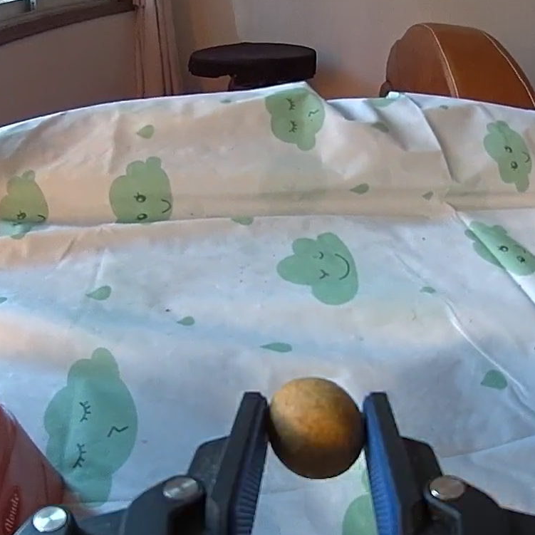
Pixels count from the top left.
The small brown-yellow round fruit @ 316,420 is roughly 2.3 centimeters across.
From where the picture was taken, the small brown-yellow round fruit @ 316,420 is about 10.4 centimeters away.
